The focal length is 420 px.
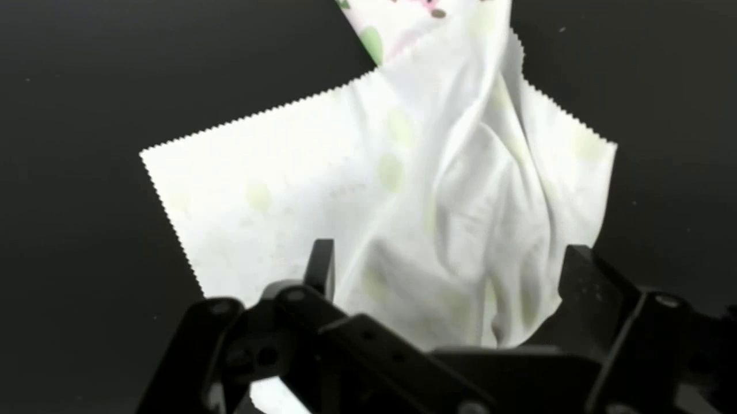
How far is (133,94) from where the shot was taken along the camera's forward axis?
7.66 inches

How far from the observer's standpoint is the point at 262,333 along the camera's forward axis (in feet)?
0.363

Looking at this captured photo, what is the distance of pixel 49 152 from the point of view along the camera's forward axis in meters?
0.206

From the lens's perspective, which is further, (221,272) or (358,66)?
(221,272)

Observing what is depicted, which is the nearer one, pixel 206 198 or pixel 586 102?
pixel 586 102

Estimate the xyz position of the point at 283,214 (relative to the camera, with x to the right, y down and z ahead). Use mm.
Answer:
(-42, 2, 206)

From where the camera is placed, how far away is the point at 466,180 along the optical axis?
7.30 inches

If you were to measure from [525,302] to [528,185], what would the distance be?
0.183ft

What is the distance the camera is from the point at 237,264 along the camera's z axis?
217 millimetres

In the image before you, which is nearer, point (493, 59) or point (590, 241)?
point (493, 59)

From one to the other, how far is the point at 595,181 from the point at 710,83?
0.198 feet

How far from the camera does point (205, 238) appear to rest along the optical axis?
8.42 inches

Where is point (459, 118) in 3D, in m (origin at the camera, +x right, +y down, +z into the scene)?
(0.037, -0.039, 0.179)

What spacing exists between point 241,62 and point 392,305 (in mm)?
131

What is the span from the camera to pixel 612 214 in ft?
0.647

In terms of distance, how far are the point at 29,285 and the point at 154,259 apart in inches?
2.96

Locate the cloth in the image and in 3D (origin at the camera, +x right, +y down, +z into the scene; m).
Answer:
[402,201], at (0.015, -0.003, 0.192)

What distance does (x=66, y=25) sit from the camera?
7.39 inches
